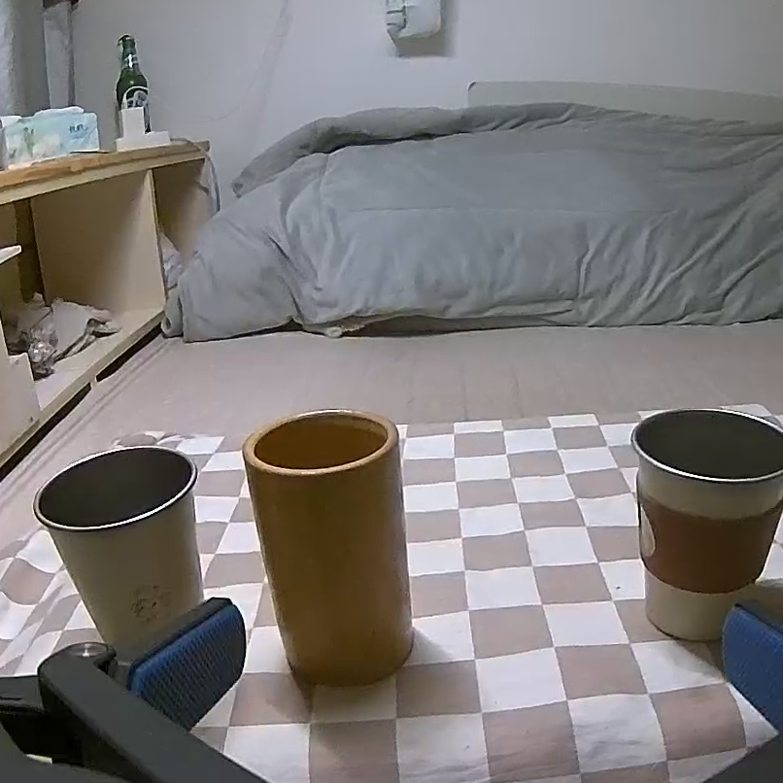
Input: Between the taller tan cylinder cup at (331, 544) and the bed at (681, 350), which is further from where the shot was taken?
Output: The bed.
Input: How wide is the taller tan cylinder cup at (331, 544) where the fingers would close on it?
Output: About 6.8 centimeters.
Input: Estimate depth: the plain metal cup at (122, 539).
Output: About 29.2 centimeters.
Input: Pick the nearer of the brown sleeve at (710, 530) and the checked cloth at (535, 602).
Output: The brown sleeve.
